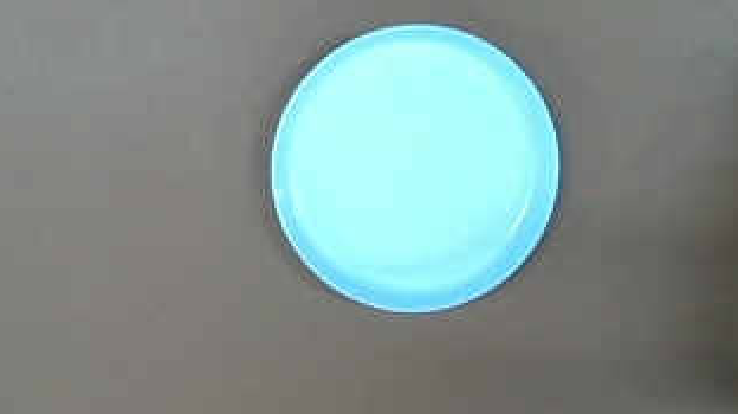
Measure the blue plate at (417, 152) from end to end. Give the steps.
Real size ≈ 18.6 cm
Endpoints: (273, 169), (559, 169)
Size in pixels = 559 − 273 = 286 px
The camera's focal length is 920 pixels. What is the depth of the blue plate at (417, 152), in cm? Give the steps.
Distance = focal length × real size ÷ size in pixels = 920 × 18.6 ÷ 286 = 59.8 cm
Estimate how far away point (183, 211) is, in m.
0.623
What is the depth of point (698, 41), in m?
0.588
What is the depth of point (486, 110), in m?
0.596
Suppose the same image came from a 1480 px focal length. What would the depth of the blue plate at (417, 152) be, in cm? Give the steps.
Distance = focal length × real size ÷ size in pixels = 1480 × 18.6 ÷ 286 = 96.3 cm
